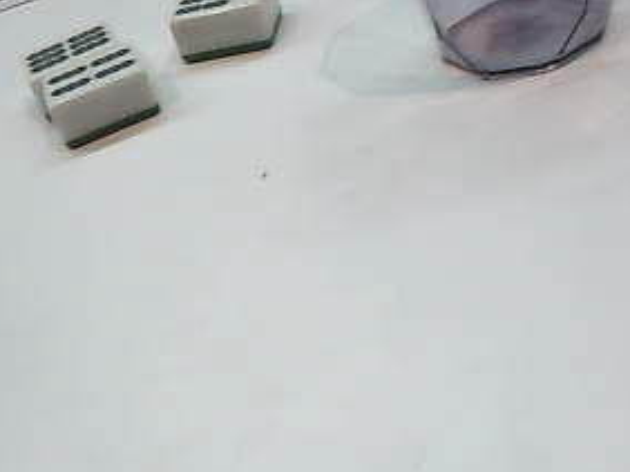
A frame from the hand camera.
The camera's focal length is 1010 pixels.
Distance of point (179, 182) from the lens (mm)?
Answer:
387
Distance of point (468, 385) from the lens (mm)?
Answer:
268
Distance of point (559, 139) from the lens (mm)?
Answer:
343
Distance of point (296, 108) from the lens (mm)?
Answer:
407
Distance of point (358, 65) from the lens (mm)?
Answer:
421
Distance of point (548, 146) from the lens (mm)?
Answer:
341
